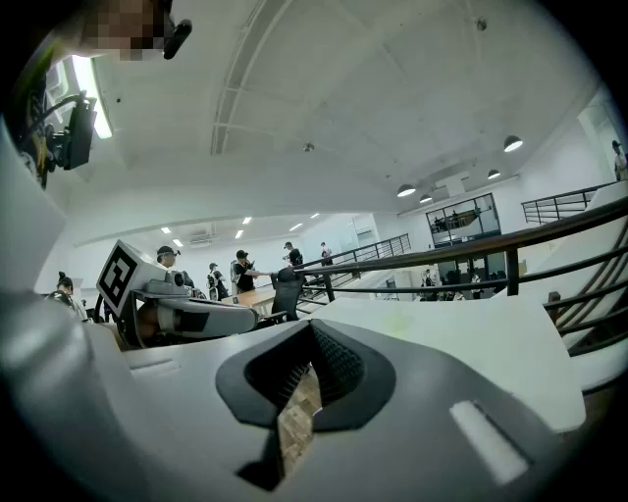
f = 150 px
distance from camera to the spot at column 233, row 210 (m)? about 2.461 m
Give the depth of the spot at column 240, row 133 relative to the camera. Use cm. about 206.2 cm
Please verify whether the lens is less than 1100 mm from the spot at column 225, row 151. no
